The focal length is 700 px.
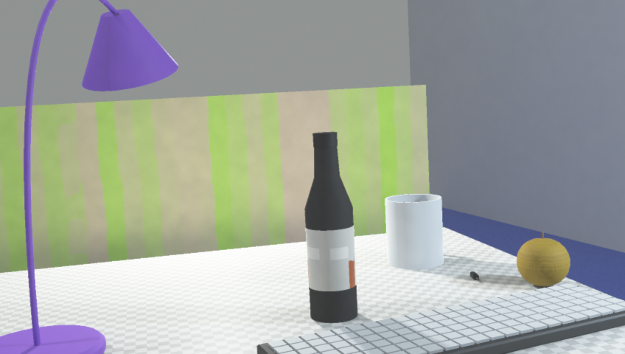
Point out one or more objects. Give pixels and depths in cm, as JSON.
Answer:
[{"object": "keyboard", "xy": [471, 326], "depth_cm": 76.6}, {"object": "bottle", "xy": [330, 238], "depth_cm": 84.1}, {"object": "mug", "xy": [414, 231], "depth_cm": 108.0}]

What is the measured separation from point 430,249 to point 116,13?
1.902ft

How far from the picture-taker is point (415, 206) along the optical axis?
1075 mm

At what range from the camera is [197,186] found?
4.518ft

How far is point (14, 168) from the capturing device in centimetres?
129.5

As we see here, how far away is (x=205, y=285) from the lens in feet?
3.485

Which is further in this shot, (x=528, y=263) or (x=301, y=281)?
(x=301, y=281)

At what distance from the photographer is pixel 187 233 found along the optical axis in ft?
4.534

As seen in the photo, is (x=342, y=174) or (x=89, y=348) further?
(x=342, y=174)

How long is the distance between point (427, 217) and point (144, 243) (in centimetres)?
58.4

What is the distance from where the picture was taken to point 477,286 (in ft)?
3.205

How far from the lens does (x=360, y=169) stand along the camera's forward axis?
145.2cm

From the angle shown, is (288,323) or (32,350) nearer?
(32,350)

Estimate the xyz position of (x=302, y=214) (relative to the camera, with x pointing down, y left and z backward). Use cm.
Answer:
(7.6, 2.0, -143.3)

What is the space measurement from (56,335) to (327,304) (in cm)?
31.9

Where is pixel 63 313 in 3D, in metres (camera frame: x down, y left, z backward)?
(0.186, 0.340, -0.957)

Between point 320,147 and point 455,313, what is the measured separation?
0.251 m

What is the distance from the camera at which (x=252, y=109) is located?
1387 millimetres
